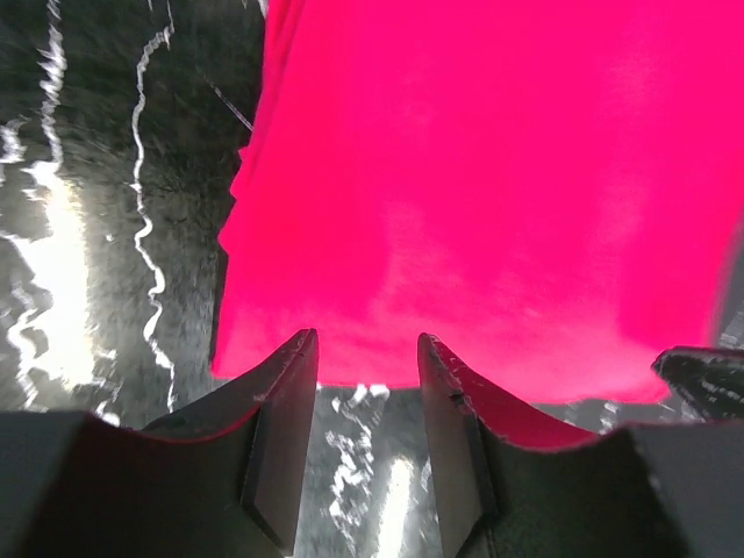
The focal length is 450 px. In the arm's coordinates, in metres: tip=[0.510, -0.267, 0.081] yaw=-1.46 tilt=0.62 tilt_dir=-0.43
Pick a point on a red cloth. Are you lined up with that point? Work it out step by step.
Red cloth: pixel (507, 179)
Going straight down, the gripper lands at: (328, 291)
Gap right in the image ≈ 0.076 m
Gap up in the image ≈ 0.046 m
Image right, in the arm's axes = (cos(yaw), sin(yaw)) = (cos(-1.46), sin(-1.46)) = (0.111, -0.994)
Image up, in the arm's axes = (-sin(yaw), cos(yaw)) = (0.994, 0.111)
Move = gap right × image right + gap up × image up = 0.076 × (0.111, -0.994) + 0.046 × (0.994, 0.111) = (0.054, -0.070) m
Goal = tip + move = (0.510, -0.267) + (0.054, -0.070) = (0.564, -0.337) m
Distance to move = √(0.054² + (-0.070)²) = 0.088 m
Lined up (within 0.02 m)? 0.088 ≥ 0.02, so no
